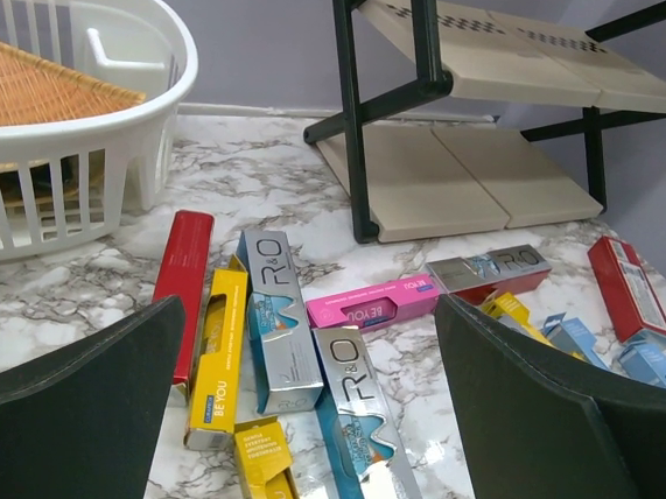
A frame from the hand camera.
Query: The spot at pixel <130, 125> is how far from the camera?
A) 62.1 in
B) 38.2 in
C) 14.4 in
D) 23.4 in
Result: C)
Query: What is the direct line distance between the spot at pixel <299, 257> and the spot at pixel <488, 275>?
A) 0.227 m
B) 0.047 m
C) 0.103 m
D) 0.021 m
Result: A)
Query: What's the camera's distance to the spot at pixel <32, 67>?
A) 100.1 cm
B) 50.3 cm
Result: B)
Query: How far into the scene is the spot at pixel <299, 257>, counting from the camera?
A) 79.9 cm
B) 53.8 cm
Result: B)
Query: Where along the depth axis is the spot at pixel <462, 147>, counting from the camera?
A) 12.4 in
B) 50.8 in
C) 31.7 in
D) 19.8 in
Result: C)
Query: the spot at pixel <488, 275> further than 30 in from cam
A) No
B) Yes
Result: A)
